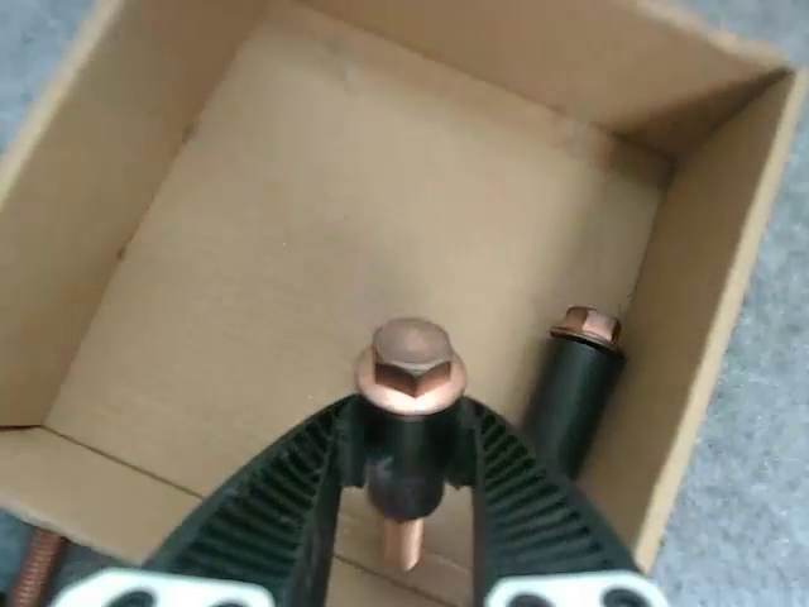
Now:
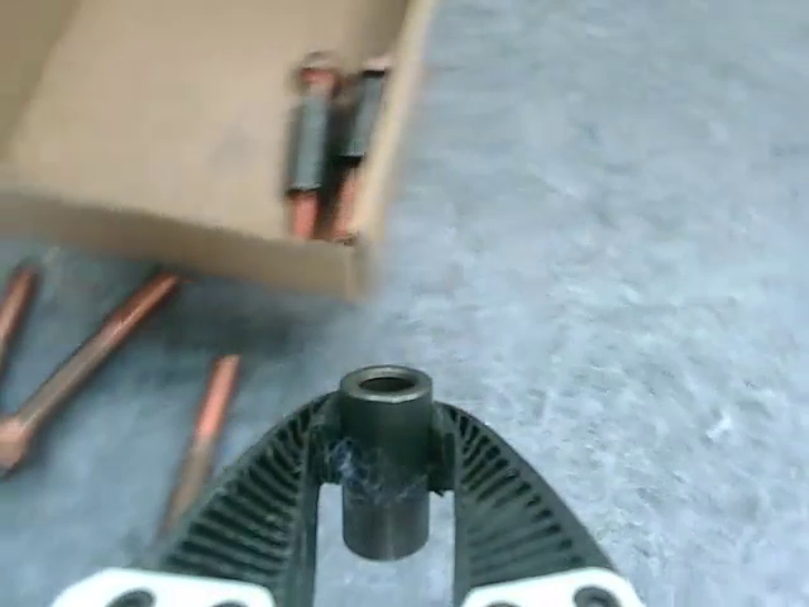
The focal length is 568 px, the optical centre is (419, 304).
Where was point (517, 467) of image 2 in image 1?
on the gripper
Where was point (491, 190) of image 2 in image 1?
[705, 512]
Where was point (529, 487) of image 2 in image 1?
on the gripper
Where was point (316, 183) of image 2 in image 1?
hidden
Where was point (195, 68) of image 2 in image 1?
[348, 252]
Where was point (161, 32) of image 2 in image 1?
[311, 187]
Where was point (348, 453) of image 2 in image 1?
moved
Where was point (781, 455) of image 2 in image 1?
out of view
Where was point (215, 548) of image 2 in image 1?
on the gripper
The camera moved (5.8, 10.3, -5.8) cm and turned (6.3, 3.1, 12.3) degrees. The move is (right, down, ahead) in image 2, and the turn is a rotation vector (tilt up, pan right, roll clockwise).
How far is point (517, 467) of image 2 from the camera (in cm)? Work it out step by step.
Same point in image 1: it moves with the camera, so can't triangulate
Depth ≈ 9.9 cm
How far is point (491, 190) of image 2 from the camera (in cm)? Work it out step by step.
Same point in image 1: (705, 512)
Lens distortion: small
With the camera's turn undone = (705, 512) rotated by (-6.3, -3.1, -12.3) degrees = (723, 514)
Parallax in y = 514 - 190 = 324 px
Pixels from centre = 514 - 304 = 210 px
Depth = (focal length * move down - pixels from centre * move ahead) / parallax = (568 * 10.3 - 210 * (-5.8)) / 324 = (5850.4 - (-1218)) / 324 = 7068.4 / 324 = 21.8 cm
